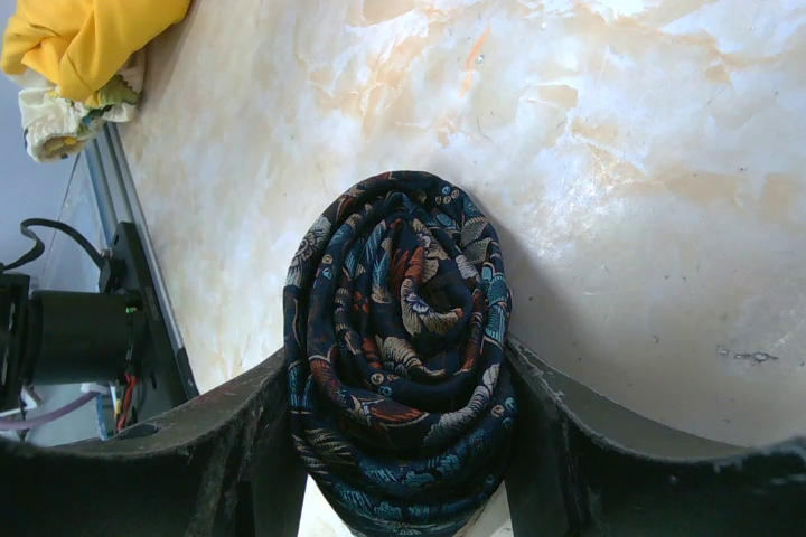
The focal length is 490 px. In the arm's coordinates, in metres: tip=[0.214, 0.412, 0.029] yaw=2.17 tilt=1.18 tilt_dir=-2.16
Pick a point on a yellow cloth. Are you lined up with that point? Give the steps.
Yellow cloth: pixel (73, 39)
Where the gripper would land if lowered vertically: (449, 339)
Error right in the image ≈ -0.294 m
Error up in the image ≈ 0.215 m
Image right, in the arm's axes = (cos(yaw), sin(yaw)) = (cos(2.17), sin(2.17)) = (-0.564, 0.826)
Image up, in the arm's axes = (-sin(yaw), cos(yaw)) = (-0.826, -0.564)
Move = error right * image right + error up * image up = -0.294 * (-0.564, 0.826) + 0.215 * (-0.826, -0.564) = (-0.012, -0.364) m
Goal = tip + move = (0.214, 0.412) + (-0.012, -0.364) = (0.202, 0.048) m
Length of the move = sqrt((-0.012)^2 + (-0.364)^2) = 0.364 m
Lined up (within 0.02 m)? 0.364 >= 0.02, so no
